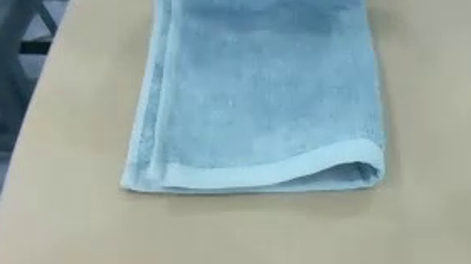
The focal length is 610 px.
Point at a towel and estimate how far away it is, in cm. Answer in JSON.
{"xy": [259, 100], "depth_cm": 43.7}
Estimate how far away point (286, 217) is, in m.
0.387
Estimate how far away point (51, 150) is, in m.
0.418
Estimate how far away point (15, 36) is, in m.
1.243
